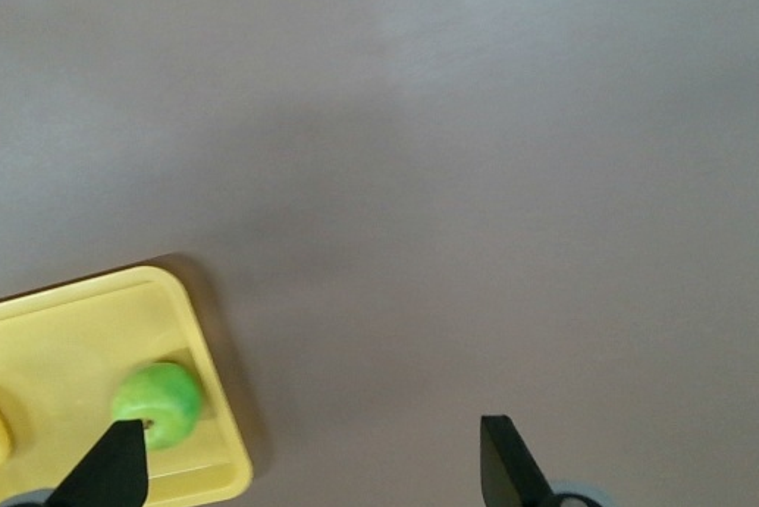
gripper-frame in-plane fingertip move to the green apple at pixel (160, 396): left: 6.4 in, then down: 5.7 in
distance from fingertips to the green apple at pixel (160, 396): 16.3 in
